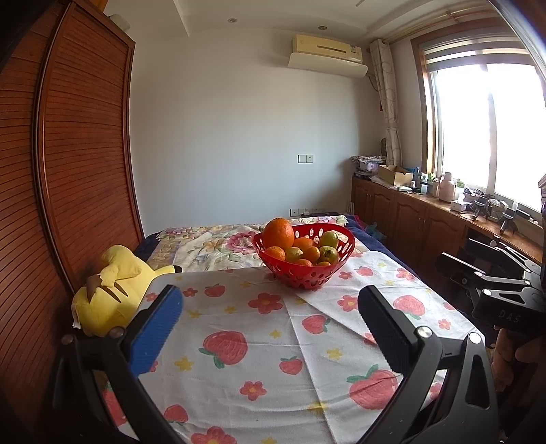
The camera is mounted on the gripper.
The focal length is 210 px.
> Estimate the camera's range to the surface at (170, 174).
approximately 1.96 meters
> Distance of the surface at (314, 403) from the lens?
approximately 0.20 meters
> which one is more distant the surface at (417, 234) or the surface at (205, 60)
the surface at (205, 60)
